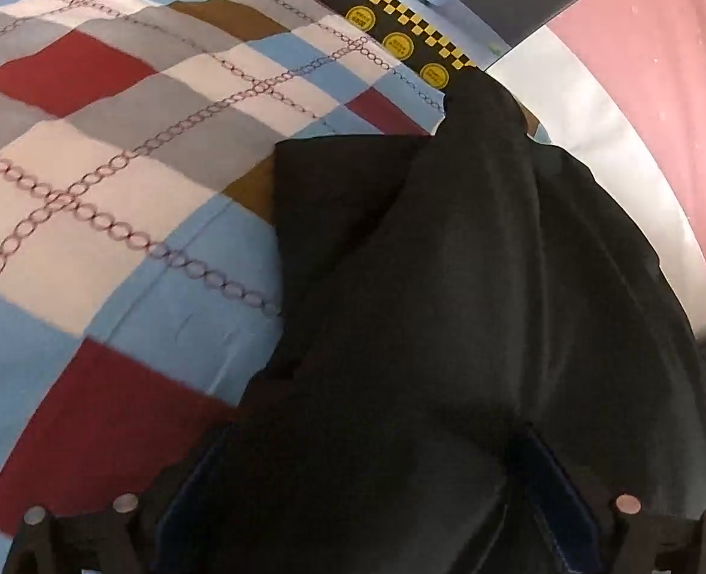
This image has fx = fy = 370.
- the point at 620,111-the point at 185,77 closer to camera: point at 185,77
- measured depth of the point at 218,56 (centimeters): 18.8
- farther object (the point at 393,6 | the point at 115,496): point at 393,6
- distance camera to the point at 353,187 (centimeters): 15.5
